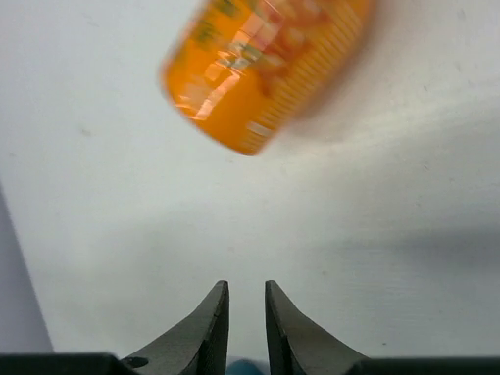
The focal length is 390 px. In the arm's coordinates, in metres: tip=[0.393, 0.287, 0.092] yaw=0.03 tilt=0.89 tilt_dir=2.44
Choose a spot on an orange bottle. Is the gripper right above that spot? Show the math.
Orange bottle: at (255, 55)
Going straight down, the gripper lands at: (345, 237)
Error right in the image ~ -0.010 m
Error up in the image ~ 0.082 m
Image right, in the arm's axes = (cos(yaw), sin(yaw)) = (cos(0.03), sin(0.03)) = (1.000, 0.030)
Image up, in the arm's axes = (-sin(yaw), cos(yaw)) = (-0.030, 1.000)
Move = error right * image right + error up * image up = -0.010 * (1.000, 0.030) + 0.082 * (-0.030, 1.000) = (-0.012, 0.082) m
New position = tip + move = (0.393, 0.287) + (-0.012, 0.082) = (0.381, 0.369) m
Distance to move = sqrt((-0.012)**2 + 0.082**2) = 0.083 m
Lined up (within 0.02 m)? 0.083 >= 0.02, so no
